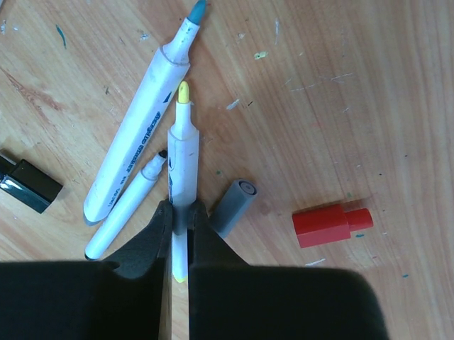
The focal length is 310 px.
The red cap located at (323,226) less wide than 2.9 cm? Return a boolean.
True
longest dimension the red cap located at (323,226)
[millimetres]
Approx. 33 mm.
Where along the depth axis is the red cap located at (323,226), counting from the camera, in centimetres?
Approx. 14.0 cm.
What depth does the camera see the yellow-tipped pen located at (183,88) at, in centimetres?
Approx. 11.2 cm.
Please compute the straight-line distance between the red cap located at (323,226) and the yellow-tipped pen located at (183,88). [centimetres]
Approx. 8.9 cm.
